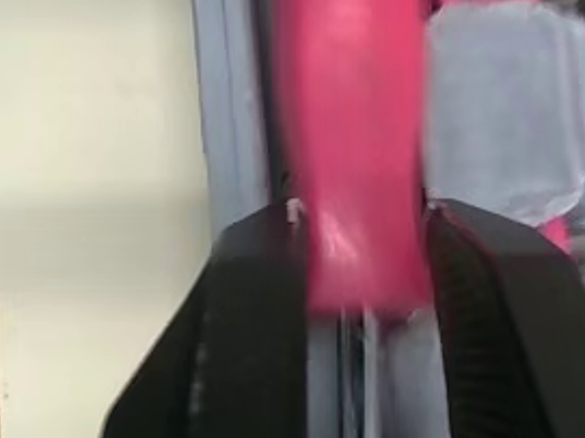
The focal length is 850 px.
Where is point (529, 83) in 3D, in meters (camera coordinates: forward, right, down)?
(0.120, 0.034, -0.020)

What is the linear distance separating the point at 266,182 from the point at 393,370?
0.103 ft

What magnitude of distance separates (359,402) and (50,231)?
5.7 centimetres

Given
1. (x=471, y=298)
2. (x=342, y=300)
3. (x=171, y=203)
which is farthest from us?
(x=171, y=203)

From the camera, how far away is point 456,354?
0.305ft

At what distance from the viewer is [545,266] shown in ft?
0.255

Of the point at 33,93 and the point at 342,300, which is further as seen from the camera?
the point at 33,93

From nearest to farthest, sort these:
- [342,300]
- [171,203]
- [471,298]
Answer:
[471,298] < [342,300] < [171,203]

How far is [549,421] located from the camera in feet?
0.203

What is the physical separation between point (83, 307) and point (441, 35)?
0.069 metres

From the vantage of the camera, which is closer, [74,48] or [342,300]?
[342,300]

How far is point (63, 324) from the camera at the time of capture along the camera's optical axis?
0.438ft

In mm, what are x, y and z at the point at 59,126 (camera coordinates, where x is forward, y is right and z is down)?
(135, -37, -15)

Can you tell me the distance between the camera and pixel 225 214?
11.6 cm

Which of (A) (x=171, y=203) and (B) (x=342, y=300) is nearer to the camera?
(B) (x=342, y=300)

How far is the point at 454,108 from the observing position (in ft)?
0.391

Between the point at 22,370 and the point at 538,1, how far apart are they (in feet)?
0.316

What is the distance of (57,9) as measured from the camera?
0.136 metres

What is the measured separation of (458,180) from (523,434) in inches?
2.23

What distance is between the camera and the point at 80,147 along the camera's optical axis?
0.442 feet

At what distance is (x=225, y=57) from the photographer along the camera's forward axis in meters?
0.118

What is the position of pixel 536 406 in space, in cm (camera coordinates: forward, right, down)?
(6.4, 1.8, 1.4)

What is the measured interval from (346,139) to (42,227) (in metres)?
0.055
